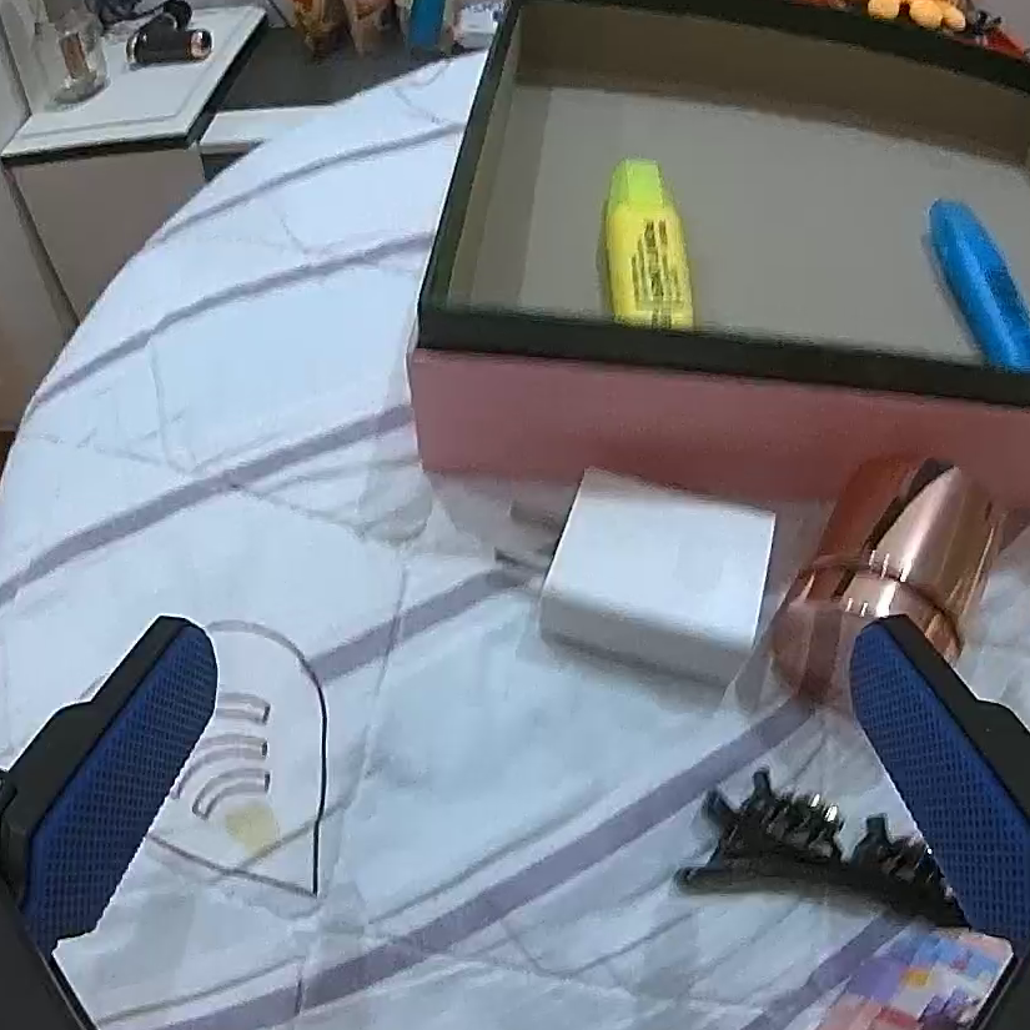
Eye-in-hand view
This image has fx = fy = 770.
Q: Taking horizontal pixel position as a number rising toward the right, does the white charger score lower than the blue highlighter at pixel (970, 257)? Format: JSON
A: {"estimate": "yes"}
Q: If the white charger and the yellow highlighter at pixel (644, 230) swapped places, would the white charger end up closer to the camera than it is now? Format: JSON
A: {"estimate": "no"}
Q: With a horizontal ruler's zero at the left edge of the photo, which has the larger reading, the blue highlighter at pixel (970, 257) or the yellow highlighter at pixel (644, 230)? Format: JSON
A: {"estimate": "the blue highlighter"}
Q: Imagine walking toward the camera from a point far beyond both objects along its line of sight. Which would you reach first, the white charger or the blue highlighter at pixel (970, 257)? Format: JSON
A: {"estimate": "the blue highlighter"}
